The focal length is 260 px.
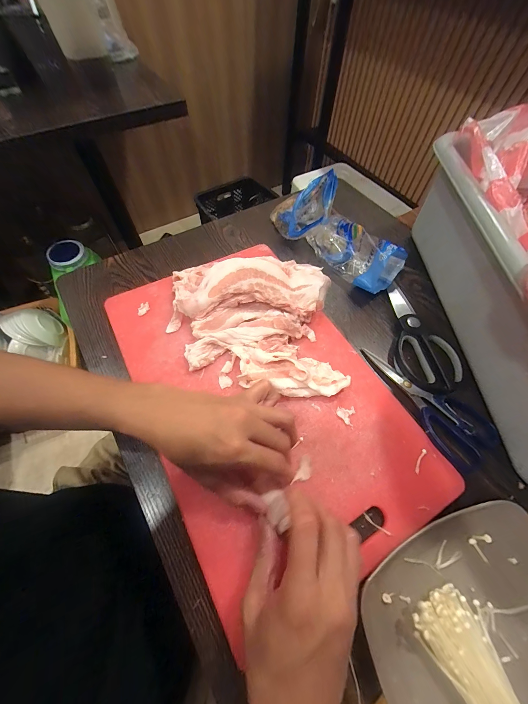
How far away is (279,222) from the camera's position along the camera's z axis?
0.46 m

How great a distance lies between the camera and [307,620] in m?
0.16

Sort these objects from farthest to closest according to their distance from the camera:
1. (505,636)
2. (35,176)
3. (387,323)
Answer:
(35,176), (387,323), (505,636)

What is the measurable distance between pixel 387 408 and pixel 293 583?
0.693 ft

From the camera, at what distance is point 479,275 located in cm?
32.3

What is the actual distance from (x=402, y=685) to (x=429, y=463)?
0.592ft

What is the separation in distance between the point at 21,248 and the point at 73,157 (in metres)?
0.54

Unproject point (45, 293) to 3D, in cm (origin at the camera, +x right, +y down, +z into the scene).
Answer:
(-95.0, -25.5, 113.5)

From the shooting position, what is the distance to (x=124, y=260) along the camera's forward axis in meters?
0.43

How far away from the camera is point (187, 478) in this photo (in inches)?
10.54

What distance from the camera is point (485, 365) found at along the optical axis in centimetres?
31.7

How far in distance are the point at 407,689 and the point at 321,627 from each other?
0.14m

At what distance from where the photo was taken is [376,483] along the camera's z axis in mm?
278

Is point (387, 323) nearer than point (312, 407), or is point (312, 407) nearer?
point (312, 407)

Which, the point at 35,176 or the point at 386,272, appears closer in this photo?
the point at 386,272

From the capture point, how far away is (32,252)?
41.44 inches

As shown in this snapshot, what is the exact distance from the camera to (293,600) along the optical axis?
17.0 centimetres

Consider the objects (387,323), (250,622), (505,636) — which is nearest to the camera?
(250,622)

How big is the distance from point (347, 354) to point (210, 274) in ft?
0.71

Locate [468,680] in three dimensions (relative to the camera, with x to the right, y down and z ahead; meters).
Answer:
(0.157, 0.252, 0.200)

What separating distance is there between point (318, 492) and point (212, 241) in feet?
1.38

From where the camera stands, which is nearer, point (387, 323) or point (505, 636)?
point (505, 636)

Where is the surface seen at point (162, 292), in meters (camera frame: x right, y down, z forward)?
(-0.148, -0.087, 0.382)
